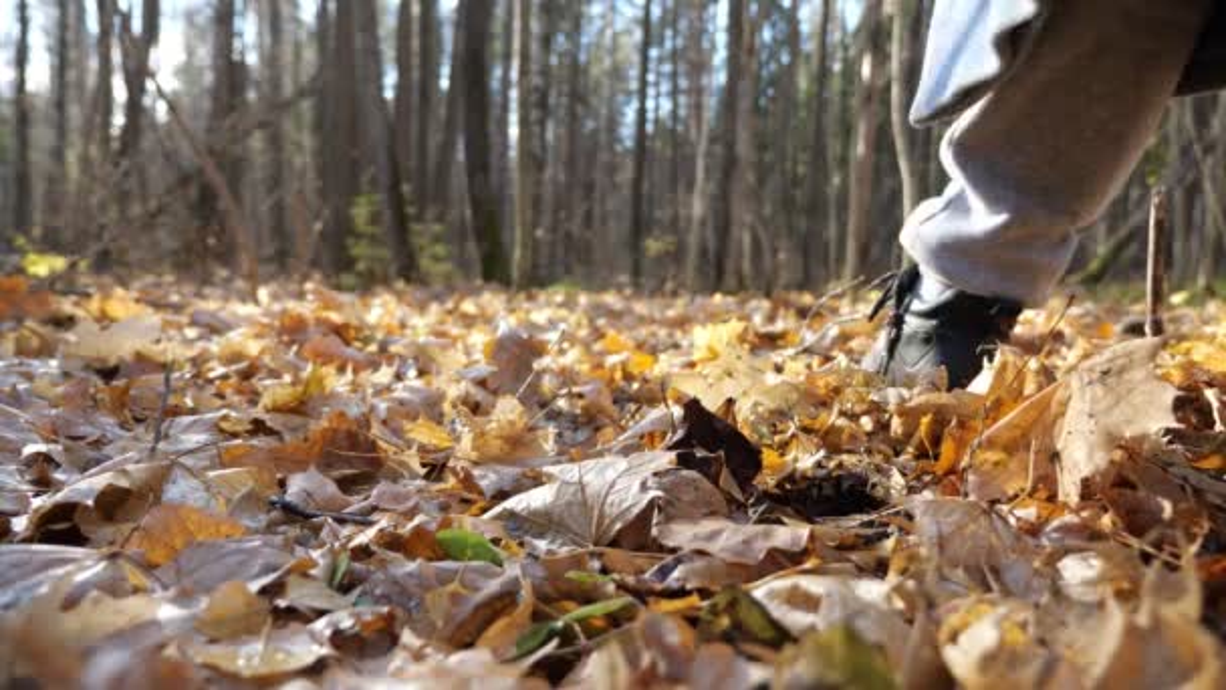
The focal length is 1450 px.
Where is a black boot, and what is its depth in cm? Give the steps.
Position in the image: (936, 331)
Edges: (874, 343), (1017, 319)
Size in the image = √((1017 − 874)² + (343 − 319)²) = 145 px
Physical size ≈ 12.9 cm
Distance = focal length × physical size / size in the image = 1450 × 12.9 / 145 = 129.0 cm
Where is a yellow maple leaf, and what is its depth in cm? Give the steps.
Position in the image: (178, 531)
Edges: (128, 543), (240, 523)
Size in the image = √((240 − 128)² + (543 − 523)²) = 114 px
Physical size ≈ 7.6 cm
Distance = focal length × physical size / size in the image = 1450 × 7.6 / 114 = 96.7 cm
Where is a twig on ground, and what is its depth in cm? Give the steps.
Position in the image: (1156, 263)
Edges: (1152, 335), (1160, 188)
Size in the image = √((1160 − 1152)² + (335 − 188)²) = 147 px
Physical size ≈ 15.2 cm
Distance = focal length × physical size / size in the image = 1450 × 15.2 / 147 = 149.9 cm
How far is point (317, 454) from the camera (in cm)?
118.5
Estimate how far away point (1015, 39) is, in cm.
110.7
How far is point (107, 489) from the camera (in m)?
1.02
